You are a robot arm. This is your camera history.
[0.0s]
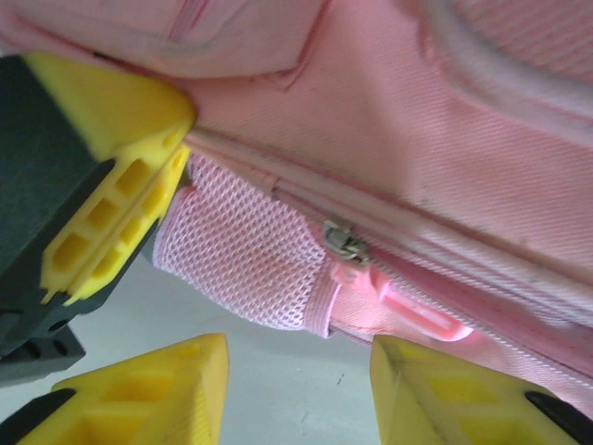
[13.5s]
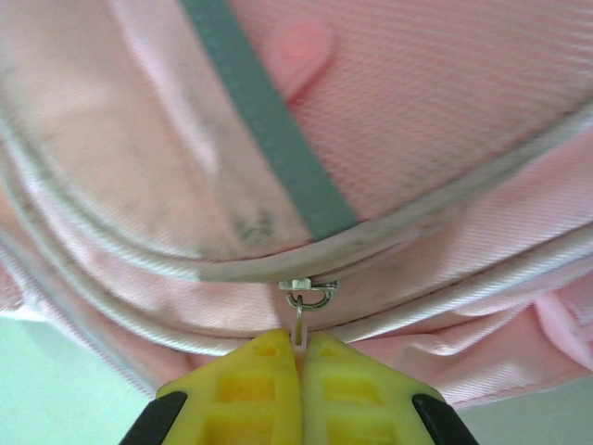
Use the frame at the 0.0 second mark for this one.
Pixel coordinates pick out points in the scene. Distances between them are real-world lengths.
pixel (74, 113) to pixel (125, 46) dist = 4.1 centimeters.
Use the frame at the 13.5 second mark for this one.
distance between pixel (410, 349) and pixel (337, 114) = 7.4 centimeters.
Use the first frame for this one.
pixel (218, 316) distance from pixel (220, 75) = 17.2 centimeters.
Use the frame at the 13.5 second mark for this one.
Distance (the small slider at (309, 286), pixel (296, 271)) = 0.6 centimeters.
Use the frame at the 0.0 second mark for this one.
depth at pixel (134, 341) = 26.4 centimeters.
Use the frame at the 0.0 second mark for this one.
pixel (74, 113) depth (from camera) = 8.1 centimeters.
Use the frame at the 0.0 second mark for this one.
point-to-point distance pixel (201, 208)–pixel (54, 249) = 5.5 centimeters.
